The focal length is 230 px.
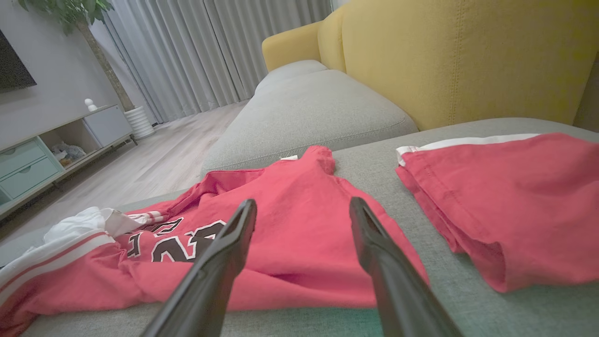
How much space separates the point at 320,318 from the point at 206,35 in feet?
12.55

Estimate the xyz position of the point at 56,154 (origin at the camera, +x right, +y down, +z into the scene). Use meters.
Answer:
(-2.124, -0.294, 1.933)

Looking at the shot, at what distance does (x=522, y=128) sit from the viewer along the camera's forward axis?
314 millimetres

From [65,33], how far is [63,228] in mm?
3621

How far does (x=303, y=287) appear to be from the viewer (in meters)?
0.15

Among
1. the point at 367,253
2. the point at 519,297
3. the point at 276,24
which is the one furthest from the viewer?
the point at 276,24

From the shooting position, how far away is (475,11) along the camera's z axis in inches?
14.52

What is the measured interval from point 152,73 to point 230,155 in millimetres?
3675

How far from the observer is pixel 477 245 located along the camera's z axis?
0.14m

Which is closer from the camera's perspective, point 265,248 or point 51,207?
point 265,248

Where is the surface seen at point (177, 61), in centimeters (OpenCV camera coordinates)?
(-171.4, -178.3, 319.5)

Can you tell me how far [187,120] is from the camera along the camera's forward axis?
320.6 centimetres

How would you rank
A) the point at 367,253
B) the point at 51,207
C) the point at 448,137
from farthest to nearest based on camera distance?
the point at 51,207
the point at 448,137
the point at 367,253

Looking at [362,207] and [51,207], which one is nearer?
[362,207]

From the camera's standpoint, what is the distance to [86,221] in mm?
229

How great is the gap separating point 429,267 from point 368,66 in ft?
3.00

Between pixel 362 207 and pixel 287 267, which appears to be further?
pixel 287 267

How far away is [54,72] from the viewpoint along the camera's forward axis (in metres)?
2.19

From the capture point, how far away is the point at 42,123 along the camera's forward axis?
200.4cm

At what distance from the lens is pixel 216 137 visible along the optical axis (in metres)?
2.05

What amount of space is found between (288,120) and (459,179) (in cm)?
49.0

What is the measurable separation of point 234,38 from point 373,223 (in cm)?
373.1

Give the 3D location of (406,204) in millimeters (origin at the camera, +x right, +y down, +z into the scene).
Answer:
(101, 16, 217)
